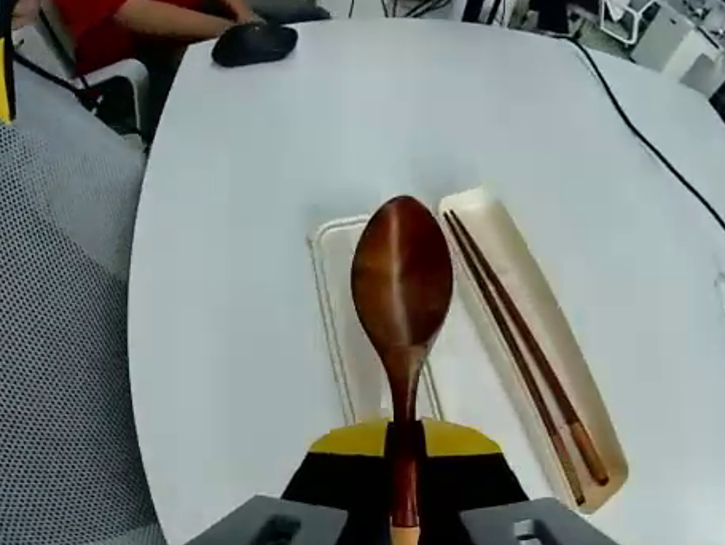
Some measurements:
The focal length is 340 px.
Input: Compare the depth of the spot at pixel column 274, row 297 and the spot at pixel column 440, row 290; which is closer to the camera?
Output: spot at pixel column 440, row 290
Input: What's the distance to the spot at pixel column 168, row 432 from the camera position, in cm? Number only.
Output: 17.4
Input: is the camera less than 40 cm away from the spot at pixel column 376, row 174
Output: Yes
